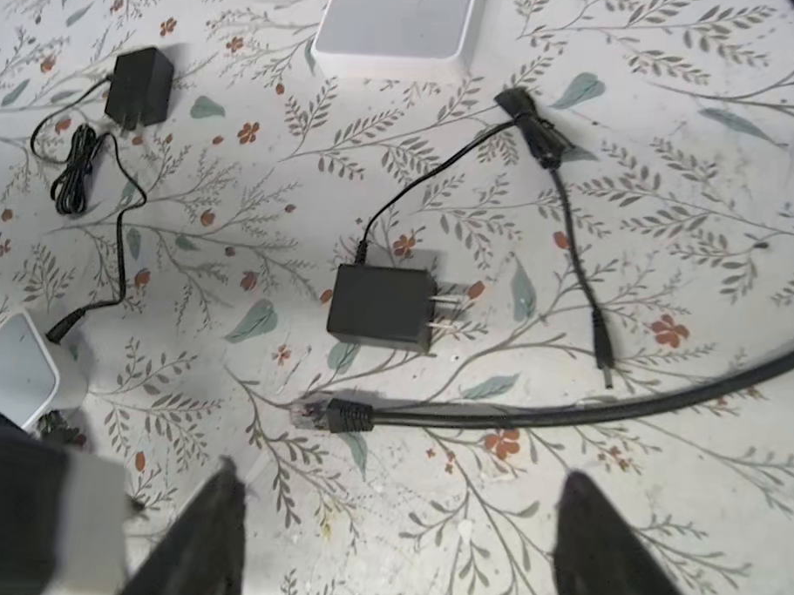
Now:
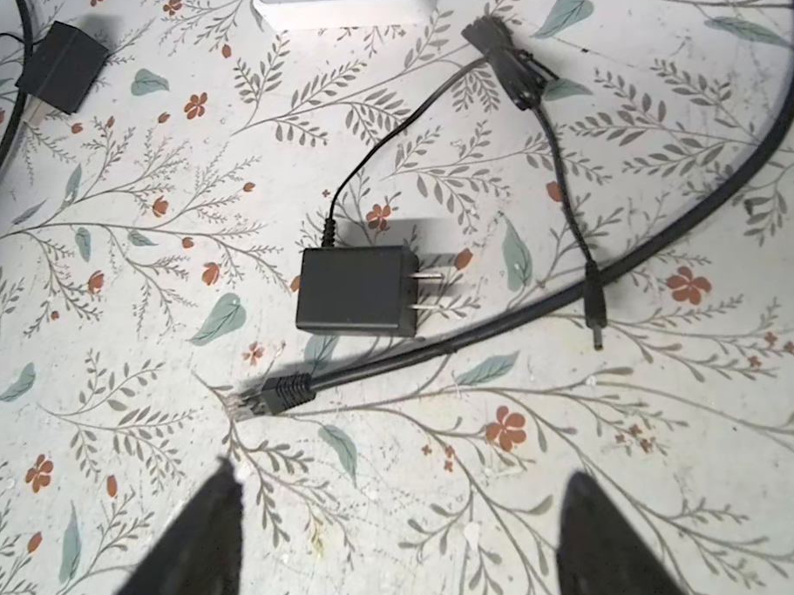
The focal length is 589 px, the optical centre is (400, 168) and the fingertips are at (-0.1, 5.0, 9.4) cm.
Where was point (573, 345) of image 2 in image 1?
[566, 373]
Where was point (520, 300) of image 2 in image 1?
[523, 329]
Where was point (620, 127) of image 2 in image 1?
[620, 191]
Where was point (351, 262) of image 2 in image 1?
[381, 280]
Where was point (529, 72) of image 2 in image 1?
[551, 139]
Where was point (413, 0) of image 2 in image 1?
[450, 64]
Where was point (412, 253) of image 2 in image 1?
[432, 280]
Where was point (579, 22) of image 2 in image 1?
[591, 99]
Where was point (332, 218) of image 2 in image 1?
[364, 242]
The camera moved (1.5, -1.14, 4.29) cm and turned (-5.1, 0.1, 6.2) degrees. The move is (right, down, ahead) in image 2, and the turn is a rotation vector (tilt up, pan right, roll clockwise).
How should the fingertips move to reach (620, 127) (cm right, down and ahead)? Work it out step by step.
In image 1: (620, 191)
Lens distortion: small, but non-square pixels can throw off triangulation
Estimated depth: about 26.5 cm
Right of the camera = (x - centre x) * depth / focal length = (620 - 400) * 26.5 / 589 = 9.9 cm
Down from the camera = (y - centre y) * depth / focal length = (127 - 168) * 26.5 / 589 = -1.8 cm
From the fingertips = (right, down, depth) - fingertips = (9.9, -1.8, 26.5) - (-0.1, 5.0, 9.4) = (10.0, -6.8, 17.1) cm
Between the fingers? no
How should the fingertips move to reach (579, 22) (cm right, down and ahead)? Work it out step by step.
In image 1: (591, 99)
Lens distortion: small
Corrected for the turn = (591, 99) rotated by (5.1, -0.1, -6.2) degrees = (581, 25)
Shift in y = 25 - 22 = 3 px, too small to triangulate
Estimated depth: about 28.9 cm
Right of the camera: about 8.8 cm
Down from the camera: about -6.8 cm
From the fingertips = (right, down, depth) - fingertips = (8.8, -6.8, 28.9) - (-0.1, 5.0, 9.4) = (8.9, -11.8, 19.5) cm
Between the fingers? no
